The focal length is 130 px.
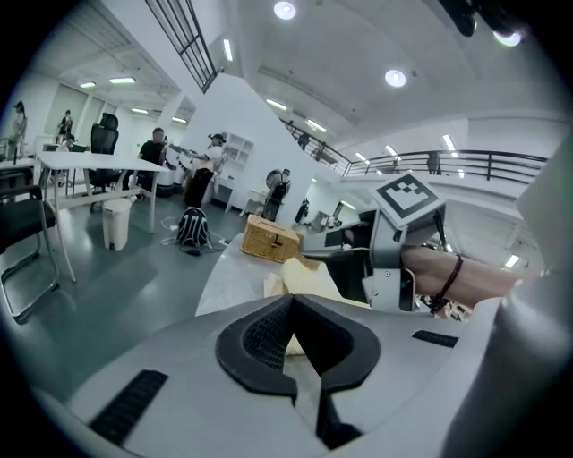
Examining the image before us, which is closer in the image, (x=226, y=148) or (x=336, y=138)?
(x=226, y=148)

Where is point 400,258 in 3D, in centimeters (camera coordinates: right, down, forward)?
(10.8, 3.1, 11.0)

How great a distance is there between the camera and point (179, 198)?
8.348 ft

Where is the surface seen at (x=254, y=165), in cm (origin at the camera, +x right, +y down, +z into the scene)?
(-98.3, -170.1, 344.8)

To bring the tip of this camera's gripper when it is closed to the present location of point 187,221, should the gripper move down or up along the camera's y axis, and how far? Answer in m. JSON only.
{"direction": "up", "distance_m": 0.125}

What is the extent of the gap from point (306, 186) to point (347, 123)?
5.366m

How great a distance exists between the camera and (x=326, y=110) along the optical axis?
5.584 m

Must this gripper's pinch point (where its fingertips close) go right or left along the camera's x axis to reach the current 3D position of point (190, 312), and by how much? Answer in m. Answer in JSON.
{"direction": "left", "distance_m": 0.728}

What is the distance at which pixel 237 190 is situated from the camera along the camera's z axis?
352.6 centimetres

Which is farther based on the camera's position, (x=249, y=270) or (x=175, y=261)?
(x=175, y=261)

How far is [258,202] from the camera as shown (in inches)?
138.80

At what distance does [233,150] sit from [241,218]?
6.036 ft

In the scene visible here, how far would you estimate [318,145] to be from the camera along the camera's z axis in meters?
5.398

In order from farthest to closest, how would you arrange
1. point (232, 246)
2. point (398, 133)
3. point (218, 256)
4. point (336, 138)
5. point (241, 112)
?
point (336, 138), point (398, 133), point (241, 112), point (218, 256), point (232, 246)

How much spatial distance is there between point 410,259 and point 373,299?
5.6cm

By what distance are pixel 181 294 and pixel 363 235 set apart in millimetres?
1259

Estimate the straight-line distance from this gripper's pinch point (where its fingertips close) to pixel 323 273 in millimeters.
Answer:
449

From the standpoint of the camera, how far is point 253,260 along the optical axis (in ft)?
1.300

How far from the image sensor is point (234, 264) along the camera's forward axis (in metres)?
0.337

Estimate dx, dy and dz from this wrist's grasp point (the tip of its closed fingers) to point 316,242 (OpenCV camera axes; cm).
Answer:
(2.7, -3.3, 7.0)

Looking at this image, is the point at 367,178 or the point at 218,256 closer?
the point at 218,256

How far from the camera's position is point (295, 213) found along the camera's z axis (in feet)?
13.726

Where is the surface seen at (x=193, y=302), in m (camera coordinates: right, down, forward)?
(-0.742, 0.575, 0.830)

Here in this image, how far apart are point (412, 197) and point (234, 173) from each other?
387.7 centimetres

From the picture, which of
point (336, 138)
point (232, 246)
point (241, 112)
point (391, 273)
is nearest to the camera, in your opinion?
point (391, 273)

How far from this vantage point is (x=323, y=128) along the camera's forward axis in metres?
7.046

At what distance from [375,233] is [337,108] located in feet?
26.448
